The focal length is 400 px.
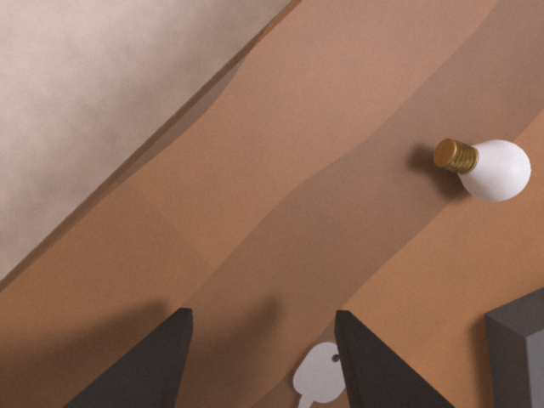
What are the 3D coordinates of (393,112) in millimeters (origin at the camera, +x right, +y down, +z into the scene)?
(49, -37, 161)

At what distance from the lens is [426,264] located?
18.1cm

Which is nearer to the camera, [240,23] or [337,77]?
[337,77]

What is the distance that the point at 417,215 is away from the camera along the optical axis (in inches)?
6.87

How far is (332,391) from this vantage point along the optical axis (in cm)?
17.7

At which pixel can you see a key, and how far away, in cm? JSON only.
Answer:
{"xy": [318, 374], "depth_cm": 17.3}

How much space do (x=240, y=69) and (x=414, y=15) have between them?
7.3 cm

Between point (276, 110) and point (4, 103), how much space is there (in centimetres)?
75.7

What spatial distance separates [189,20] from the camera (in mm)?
769

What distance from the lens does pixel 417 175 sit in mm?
170

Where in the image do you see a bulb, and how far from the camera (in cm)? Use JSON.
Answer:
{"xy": [486, 167], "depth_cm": 15.4}

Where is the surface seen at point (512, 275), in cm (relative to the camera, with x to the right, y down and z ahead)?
(12.0, 3.6, 19.7)

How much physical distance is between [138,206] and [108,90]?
0.702 m

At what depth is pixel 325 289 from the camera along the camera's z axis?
0.169 metres

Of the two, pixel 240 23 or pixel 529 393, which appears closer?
pixel 529 393

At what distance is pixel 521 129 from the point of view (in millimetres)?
181

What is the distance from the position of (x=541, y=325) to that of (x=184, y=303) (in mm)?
158

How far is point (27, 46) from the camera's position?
0.705m

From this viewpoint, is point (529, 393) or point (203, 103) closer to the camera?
point (203, 103)
